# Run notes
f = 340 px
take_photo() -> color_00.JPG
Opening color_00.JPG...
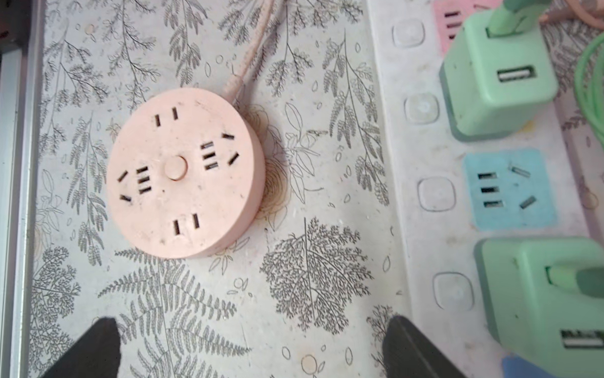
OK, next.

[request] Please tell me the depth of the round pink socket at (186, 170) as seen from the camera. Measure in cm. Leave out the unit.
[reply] 20.0
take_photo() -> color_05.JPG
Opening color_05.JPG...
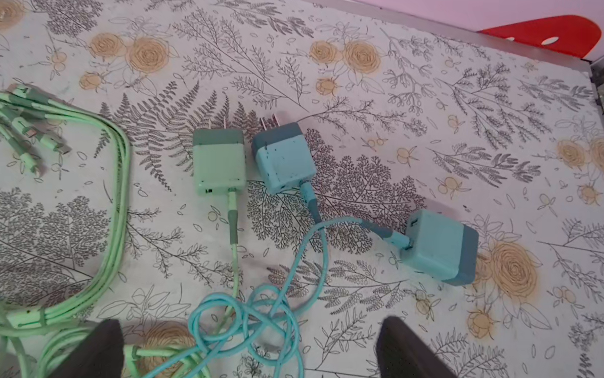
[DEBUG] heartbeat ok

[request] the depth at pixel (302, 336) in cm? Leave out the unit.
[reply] 26.2
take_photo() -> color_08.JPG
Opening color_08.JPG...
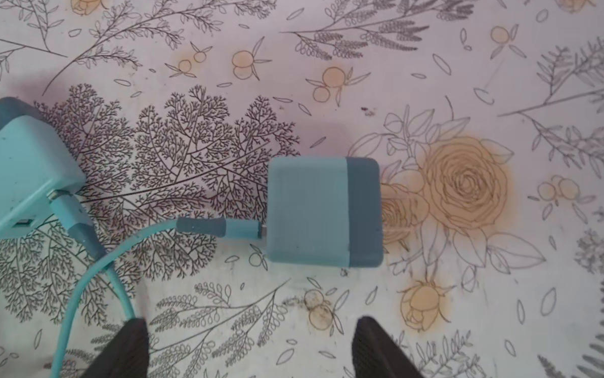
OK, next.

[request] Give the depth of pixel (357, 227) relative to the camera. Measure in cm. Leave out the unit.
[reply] 14.2
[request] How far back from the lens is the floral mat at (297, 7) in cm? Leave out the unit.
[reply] 17.6
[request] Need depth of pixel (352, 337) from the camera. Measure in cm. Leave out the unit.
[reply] 16.4
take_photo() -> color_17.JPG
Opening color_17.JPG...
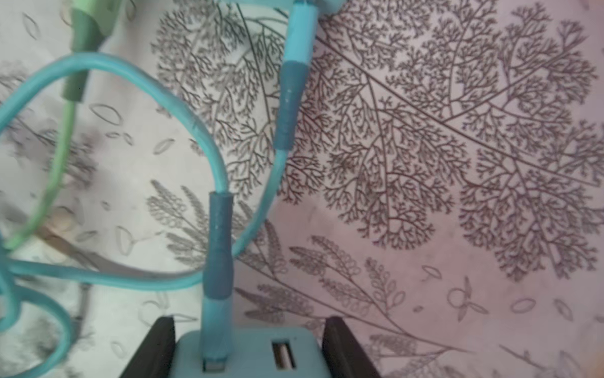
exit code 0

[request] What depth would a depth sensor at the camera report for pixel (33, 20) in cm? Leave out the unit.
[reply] 9.3
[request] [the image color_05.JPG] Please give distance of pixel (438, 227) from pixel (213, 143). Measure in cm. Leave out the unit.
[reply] 18.4
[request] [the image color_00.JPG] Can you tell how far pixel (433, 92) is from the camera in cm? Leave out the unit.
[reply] 18.9
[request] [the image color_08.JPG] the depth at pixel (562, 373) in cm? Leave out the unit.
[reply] 17.4
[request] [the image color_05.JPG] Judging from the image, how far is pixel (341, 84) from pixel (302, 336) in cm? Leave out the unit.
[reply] 21.4
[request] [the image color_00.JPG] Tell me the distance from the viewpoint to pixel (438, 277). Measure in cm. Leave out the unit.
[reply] 17.8
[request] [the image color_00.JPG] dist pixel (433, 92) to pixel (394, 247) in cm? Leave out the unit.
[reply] 8.4
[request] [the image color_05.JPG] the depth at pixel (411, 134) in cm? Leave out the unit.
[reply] 34.0
